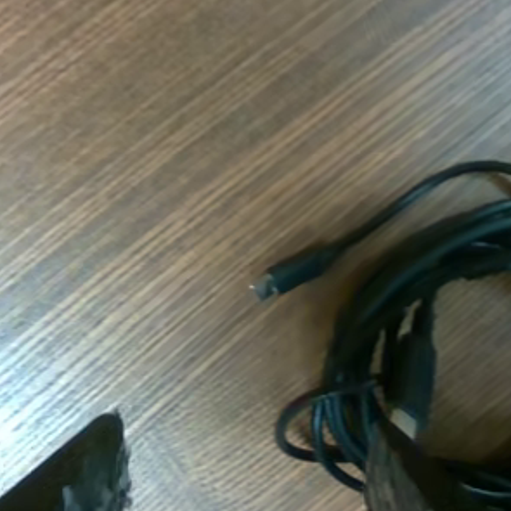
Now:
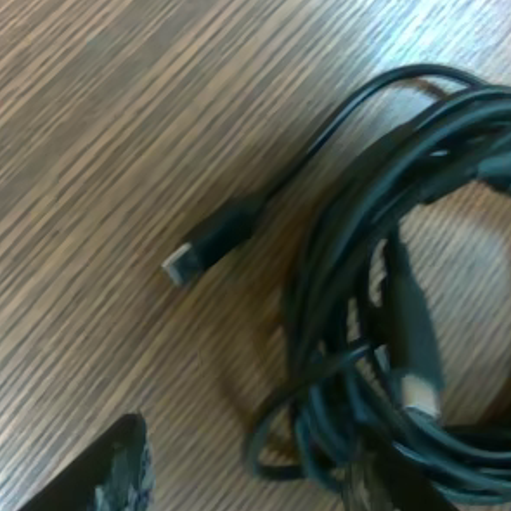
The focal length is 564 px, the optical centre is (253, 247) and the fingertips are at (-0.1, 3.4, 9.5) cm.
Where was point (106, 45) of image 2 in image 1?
[242, 117]
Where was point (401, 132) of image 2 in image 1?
[456, 220]
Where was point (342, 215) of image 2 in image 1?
[386, 279]
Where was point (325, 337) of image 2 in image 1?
[348, 367]
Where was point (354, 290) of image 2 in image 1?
[385, 334]
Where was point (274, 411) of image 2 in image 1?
[297, 408]
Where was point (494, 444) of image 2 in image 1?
[477, 481]
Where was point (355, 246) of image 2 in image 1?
[389, 306]
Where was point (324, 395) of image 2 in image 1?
[341, 407]
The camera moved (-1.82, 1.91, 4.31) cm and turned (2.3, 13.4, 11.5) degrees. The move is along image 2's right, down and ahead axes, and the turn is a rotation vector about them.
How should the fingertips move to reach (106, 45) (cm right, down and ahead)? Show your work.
Match in image 1: (242, 117)
Lens distortion: small
Corrected for the turn = (242, 117) rotated by (-2.3, -13.4, -11.5) degrees = (84, 155)
Shift in y = 155 - 45 = 110 px
Pixels from centre = 155 - 247 = -92 px
Depth = (focal length * move down - pixels from centre * move ahead) / shift = (564 * 1.91 - (-92) * 4.31) / 110 = (1077.24 - (-396.52)) / 110 = 1473.76 / 110 = 13.4 cm
Right of the camera = (x - centre x) * depth / focal length = (106 - 253) * 13.4 / 564 = -3.5 cm
Down from the camera = (y - centre y) * depth / focal length = (45 - 247) * 13.4 / 564 = -4.8 cm
From the fingertips = (right, down, depth) - fingertips = (-3.5, -4.8, 13.4) - (-0.1, 3.4, 9.5) = (-3.4, -8.2, 3.9) cm
If I closed now, would that point be between the fingertips? no
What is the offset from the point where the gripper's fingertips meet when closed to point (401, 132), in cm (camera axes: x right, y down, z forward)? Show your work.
Match in image 1: (456, 220)
Lens distortion: small
Corrected for the turn = (456, 220) rotated by (-2.3, -13.4, -11.5) degrees = (310, 218)
Shift in x = 310 - 401 = -91 px
Pixels from centre = 310 - 253 = 57 px
Depth = (focal length * move right - pixels from centre * move ahead) / shift = (564 * (-1.82) - 57 * 4.31) / (-91) = (-1026.48 - 245.67) / (-91) = -1272.15 / (-91) = 14.0 cm
Right of the camera = (x - centre x) * depth / focal length = (401 - 253) * 14.0 / 564 = 3.7 cm
Down from the camera = (y - centre y) * depth / focal length = (132 - 247) * 14.0 / 564 = -2.9 cm
From the fingertips = (right, down, depth) - fingertips = (3.7, -2.9, 14.0) - (-0.1, 3.4, 9.5) = (3.8, -6.3, 4.5) cm
If I closed now, would that point be between the fingertips? no
